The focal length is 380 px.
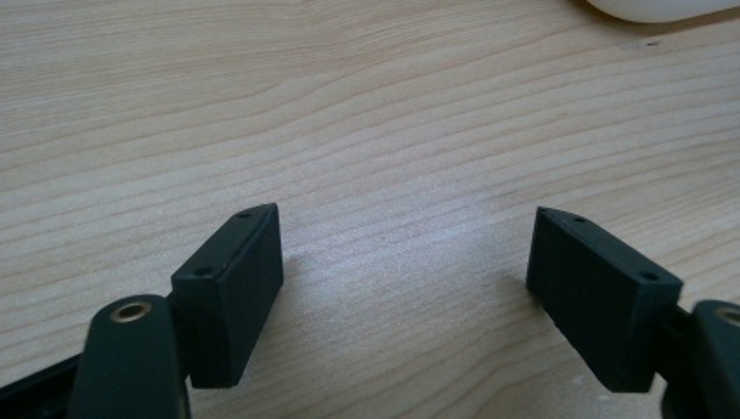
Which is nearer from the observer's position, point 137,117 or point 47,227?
point 47,227

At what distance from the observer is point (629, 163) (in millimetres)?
130

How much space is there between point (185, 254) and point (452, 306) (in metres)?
0.079

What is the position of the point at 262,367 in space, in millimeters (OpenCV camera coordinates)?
(-28, 41, 98)

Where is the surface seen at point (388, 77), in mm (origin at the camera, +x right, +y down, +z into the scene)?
(7, -51, 147)

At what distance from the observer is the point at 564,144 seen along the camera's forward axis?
13.3 centimetres

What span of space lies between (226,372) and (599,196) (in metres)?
0.120

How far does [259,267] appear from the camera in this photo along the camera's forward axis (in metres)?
0.079

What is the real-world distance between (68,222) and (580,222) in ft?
0.464

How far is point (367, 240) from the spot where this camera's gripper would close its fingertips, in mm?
11

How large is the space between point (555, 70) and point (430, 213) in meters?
0.085

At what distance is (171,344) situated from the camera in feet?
0.179

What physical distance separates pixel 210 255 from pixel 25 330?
7.4 centimetres

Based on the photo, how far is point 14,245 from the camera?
4.39 inches

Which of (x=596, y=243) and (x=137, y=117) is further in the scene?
(x=137, y=117)

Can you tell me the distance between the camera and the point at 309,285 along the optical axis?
108 millimetres

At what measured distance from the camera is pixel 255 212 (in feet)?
0.288

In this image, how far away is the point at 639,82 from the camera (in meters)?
0.148

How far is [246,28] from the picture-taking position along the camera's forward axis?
0.159m

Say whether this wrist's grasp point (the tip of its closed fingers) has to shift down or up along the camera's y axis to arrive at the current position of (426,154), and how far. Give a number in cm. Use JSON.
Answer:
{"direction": "up", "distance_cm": 2.6}

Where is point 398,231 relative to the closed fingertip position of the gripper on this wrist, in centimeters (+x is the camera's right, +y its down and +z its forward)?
(-0.1, -0.1, 0.3)

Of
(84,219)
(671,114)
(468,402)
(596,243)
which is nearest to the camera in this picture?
(596,243)

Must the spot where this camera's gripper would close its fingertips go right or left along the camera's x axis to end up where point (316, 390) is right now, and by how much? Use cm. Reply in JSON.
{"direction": "left", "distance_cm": 2.3}

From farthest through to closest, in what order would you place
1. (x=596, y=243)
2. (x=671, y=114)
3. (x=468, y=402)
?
1. (x=671, y=114)
2. (x=468, y=402)
3. (x=596, y=243)

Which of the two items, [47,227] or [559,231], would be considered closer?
[559,231]

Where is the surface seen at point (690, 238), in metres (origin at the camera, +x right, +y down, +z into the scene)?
(0.099, 0.009, 0.116)

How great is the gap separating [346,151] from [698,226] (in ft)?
0.377
